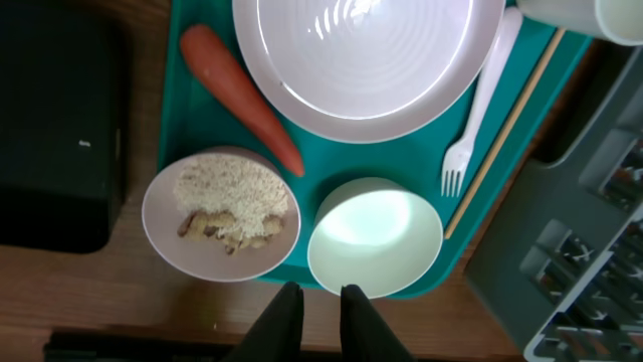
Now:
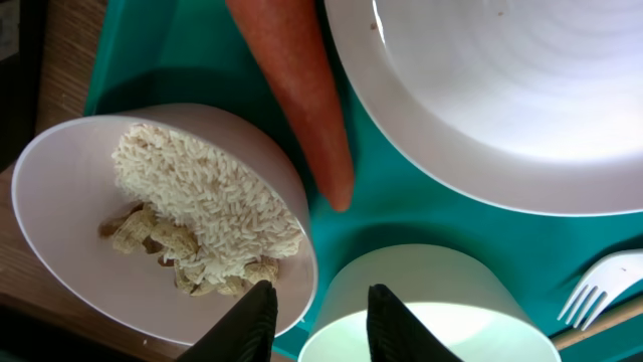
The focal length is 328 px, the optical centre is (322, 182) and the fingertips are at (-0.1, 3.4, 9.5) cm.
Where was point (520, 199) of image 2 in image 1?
[389, 132]
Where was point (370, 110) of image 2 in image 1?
[292, 120]
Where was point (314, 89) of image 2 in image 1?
[265, 119]
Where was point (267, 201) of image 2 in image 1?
[262, 183]
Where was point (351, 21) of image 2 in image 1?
[270, 86]
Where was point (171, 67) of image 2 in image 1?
[193, 136]
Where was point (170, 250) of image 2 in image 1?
[220, 228]
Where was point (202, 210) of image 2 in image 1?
[231, 199]
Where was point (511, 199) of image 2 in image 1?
[385, 134]
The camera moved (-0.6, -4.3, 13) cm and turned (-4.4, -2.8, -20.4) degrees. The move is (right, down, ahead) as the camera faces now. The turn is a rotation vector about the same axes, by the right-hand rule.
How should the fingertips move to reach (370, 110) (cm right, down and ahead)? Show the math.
In image 1: (292, 120)
Lens distortion: small
With the camera's turn undone = (292, 120) rotated by (4.4, 2.8, 20.4) degrees = (336, 90)
Disparity in x = 336 - 370 = -34 px
Pixels from centre = 336 - 322 = 14 px
Depth = (focal length * move right - pixels from centre * move ahead) / disparity = (328 * (-0.6) - 14 * 13) / (-34) = (-196.8 - 182) / (-34) = -378.8 / (-34) = 11.1 cm
Right of the camera = (x - centre x) * depth / focal length = (370 - 322) * 11.1 / 328 = 1.6 cm
Down from the camera = (y - centre y) * depth / focal length = (110 - 182) * 11.1 / 328 = -2.4 cm
From the fingertips = (right, down, depth) - fingertips = (1.6, -2.4, 11.1) - (-0.1, 3.4, 9.5) = (1.7, -5.8, 1.6) cm
Between the fingers? no
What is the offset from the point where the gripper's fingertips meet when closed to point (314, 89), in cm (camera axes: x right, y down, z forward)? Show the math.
In image 1: (265, 119)
Lens distortion: small
With the camera's turn undone = (265, 119) rotated by (4.4, 2.8, 20.4) degrees = (310, 80)
Disparity in y = 80 - 89 = -9 px, too small to triangulate
Depth ~ 11.2 cm
Right of the camera = (x - centre x) * depth / focal length = (314 - 322) * 11.2 / 328 = -0.3 cm
Down from the camera = (y - centre y) * depth / focal length = (89 - 182) * 11.2 / 328 = -3.2 cm
From the fingertips = (right, down, depth) - fingertips = (-0.3, -3.2, 11.2) - (-0.1, 3.4, 9.5) = (-0.2, -6.6, 1.7) cm
Between the fingers? no
